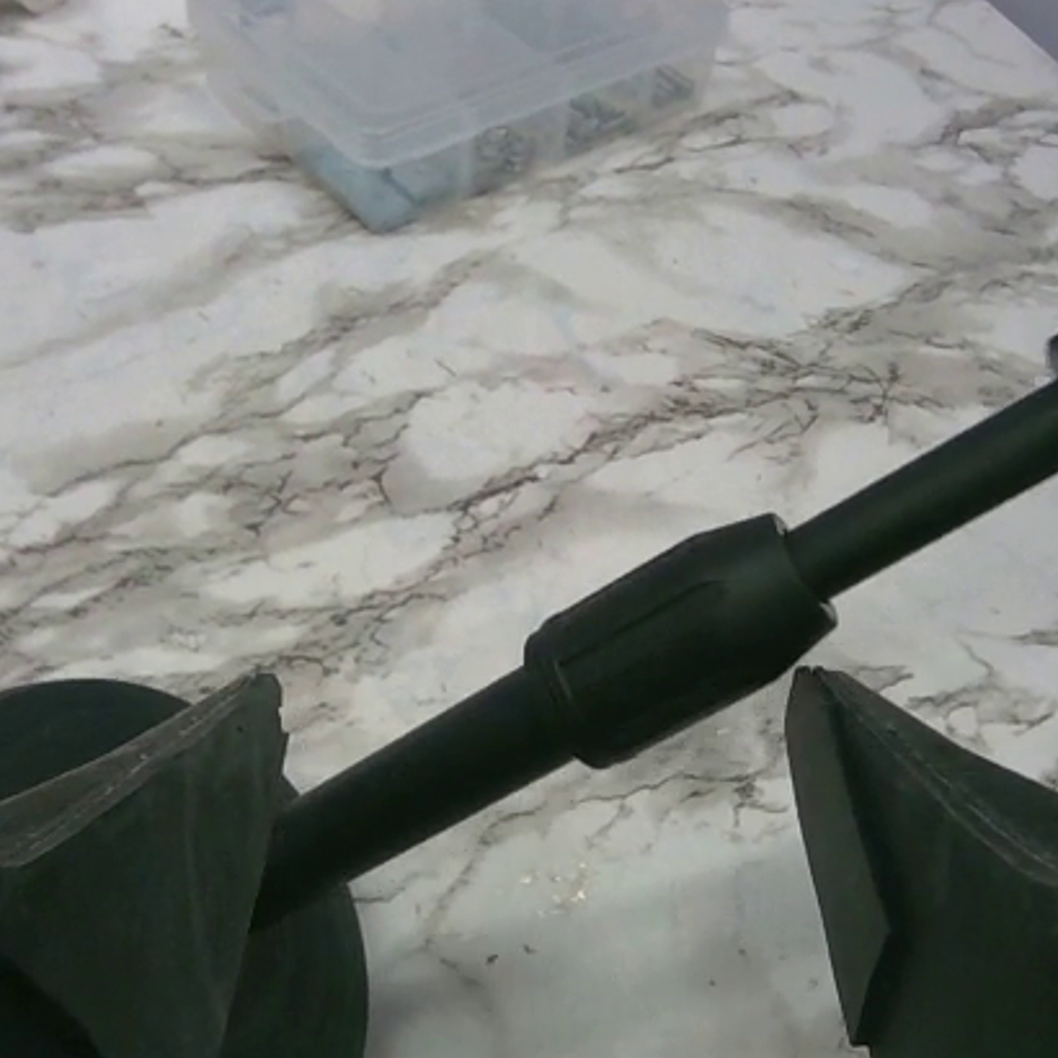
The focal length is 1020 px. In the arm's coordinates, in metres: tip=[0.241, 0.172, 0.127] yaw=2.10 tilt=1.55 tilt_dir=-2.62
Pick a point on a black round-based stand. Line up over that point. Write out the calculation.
Black round-based stand: pixel (292, 1054)
Where the gripper would land: (538, 702)
Offset right in the picture ≈ -0.041 m
Offset up in the picture ≈ -0.029 m
Picture right, in the arm's axes = (cos(yaw), sin(yaw)) = (cos(2.10), sin(2.10)) = (-0.505, 0.863)
Picture up, in the arm's axes = (-sin(yaw), cos(yaw)) = (-0.863, -0.505)
Move = offset right * picture right + offset up * picture up = -0.041 * (-0.505, 0.863) + (-0.029) * (-0.863, -0.505) = (0.046, -0.021) m
New position = tip + move = (0.241, 0.172) + (0.046, -0.021) = (0.287, 0.151) m
Length of the move = sqrt(0.046^2 + (-0.021)^2) = 0.051 m
Lined up already (within 0.02 m)? 0.051 >= 0.02, so no
